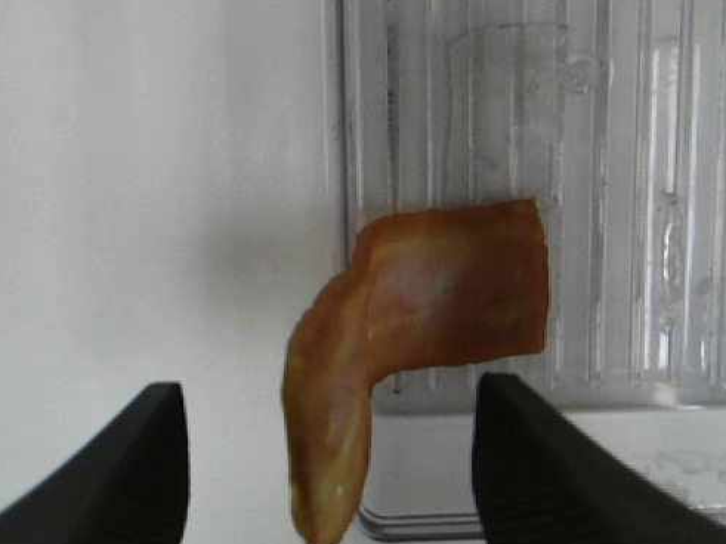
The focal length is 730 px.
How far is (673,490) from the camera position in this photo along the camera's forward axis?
0.710 ft

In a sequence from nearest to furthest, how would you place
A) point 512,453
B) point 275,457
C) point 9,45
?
point 512,453, point 9,45, point 275,457

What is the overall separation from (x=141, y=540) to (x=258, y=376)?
106mm

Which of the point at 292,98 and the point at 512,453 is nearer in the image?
the point at 512,453

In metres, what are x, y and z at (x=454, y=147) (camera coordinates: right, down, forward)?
(0.024, -0.033, 0.194)

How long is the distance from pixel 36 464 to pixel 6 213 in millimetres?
69

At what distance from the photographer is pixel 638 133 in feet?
0.647

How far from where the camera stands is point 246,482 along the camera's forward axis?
20.6 cm

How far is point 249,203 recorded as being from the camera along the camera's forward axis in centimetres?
19.2

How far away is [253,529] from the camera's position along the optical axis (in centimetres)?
20.8

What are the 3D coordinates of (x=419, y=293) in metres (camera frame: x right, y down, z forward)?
(0.015, 0.006, 0.194)

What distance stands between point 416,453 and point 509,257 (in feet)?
0.199

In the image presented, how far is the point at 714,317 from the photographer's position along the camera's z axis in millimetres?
208

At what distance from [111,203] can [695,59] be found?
15.8 cm

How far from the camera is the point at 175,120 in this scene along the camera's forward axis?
0.613 ft

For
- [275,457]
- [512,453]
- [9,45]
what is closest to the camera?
[512,453]

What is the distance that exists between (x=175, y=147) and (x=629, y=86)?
12.0cm

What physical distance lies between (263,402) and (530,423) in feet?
0.374

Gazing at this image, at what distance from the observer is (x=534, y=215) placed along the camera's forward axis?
0.196 meters

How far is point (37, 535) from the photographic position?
75mm

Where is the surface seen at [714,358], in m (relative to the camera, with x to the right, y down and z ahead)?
(0.097, 0.024, 0.210)

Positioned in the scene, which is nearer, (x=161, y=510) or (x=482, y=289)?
(x=161, y=510)

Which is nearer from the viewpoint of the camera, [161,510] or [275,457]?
[161,510]
